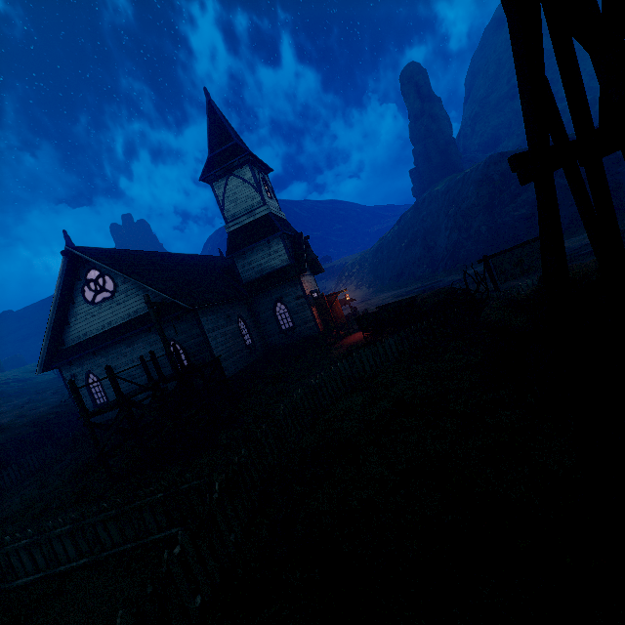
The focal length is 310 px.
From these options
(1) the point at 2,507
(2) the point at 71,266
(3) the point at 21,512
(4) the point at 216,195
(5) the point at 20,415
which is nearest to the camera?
(3) the point at 21,512

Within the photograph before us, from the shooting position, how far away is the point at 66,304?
1738cm

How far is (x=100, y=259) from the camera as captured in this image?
16.0 meters

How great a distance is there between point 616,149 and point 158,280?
17323 mm

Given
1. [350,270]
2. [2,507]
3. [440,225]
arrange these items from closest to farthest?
[2,507]
[440,225]
[350,270]

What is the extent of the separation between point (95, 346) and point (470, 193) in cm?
4865

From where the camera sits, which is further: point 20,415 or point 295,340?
point 20,415

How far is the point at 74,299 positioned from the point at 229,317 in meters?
8.52

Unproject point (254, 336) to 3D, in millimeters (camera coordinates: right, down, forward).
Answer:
(-3820, 1573, 20547)

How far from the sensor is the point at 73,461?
15211 mm

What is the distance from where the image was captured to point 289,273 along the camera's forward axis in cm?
1992

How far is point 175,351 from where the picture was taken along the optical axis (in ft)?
43.2

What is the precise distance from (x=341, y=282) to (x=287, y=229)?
158 feet

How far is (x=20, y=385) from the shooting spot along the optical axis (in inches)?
1928

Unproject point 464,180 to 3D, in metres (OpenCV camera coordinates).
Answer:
(24.11, -21.01, 49.62)

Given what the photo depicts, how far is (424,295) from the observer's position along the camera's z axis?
12.8 m

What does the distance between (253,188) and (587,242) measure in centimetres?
2321

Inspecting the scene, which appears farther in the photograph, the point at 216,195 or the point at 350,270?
the point at 350,270

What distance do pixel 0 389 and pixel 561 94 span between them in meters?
125

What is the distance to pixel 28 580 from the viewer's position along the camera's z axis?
20.1 feet

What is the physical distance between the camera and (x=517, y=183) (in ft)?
123

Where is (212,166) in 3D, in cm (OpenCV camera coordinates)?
(-675, -985, 2108)

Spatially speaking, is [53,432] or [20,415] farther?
[20,415]
